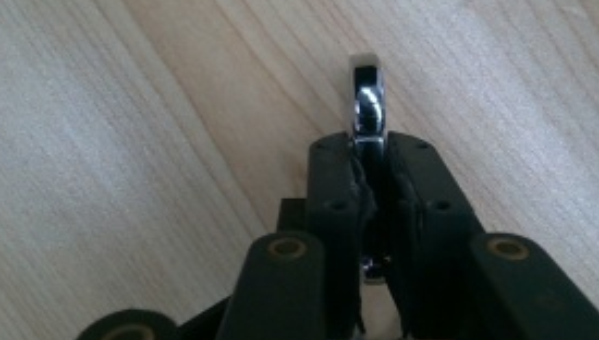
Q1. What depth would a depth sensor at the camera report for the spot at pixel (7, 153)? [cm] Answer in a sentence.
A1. The spot at pixel (7, 153) has a depth from the camera of 11.7cm.

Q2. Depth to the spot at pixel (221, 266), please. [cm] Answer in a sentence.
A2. In camera coordinates, the spot at pixel (221, 266) has a depth of 11.5cm.

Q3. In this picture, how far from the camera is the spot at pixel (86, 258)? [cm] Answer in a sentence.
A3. Relative to the camera, the spot at pixel (86, 258) sits at a depth of 11.8cm.

